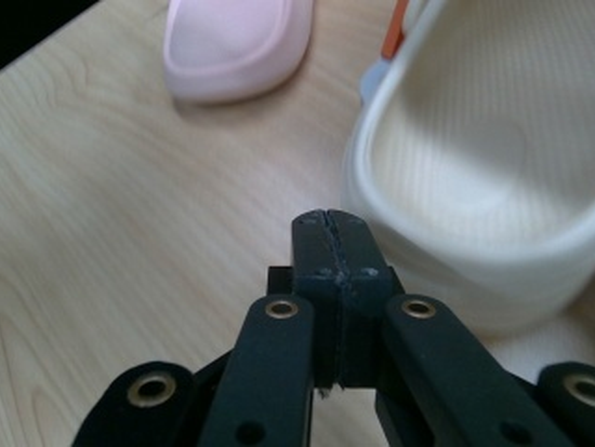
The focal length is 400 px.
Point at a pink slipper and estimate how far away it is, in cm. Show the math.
Pixel: (238, 38)
Edge pixels: (164, 52), (305, 52)
Apparent size = 305 - 164 = 141 px
Real size ~ 8.1 cm
Distance from the camera = focal length * real size / apparent size = 400 * 8.1 / 141 = 23.0 cm
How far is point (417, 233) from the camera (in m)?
0.100
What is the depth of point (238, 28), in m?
0.221
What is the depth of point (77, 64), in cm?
30.0
